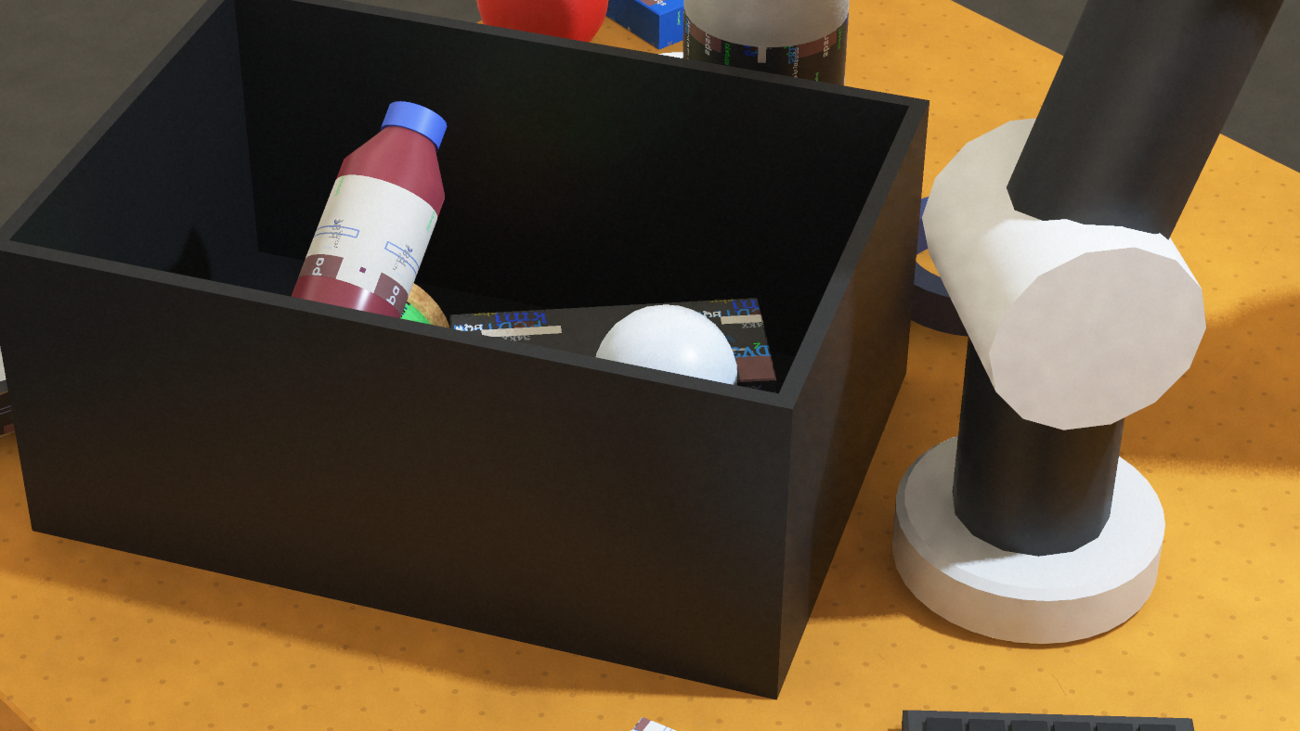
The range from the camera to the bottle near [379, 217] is 126 cm.
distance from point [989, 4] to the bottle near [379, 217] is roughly 240 cm
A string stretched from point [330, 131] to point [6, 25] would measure 218 cm.
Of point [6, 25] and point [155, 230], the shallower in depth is point [155, 230].
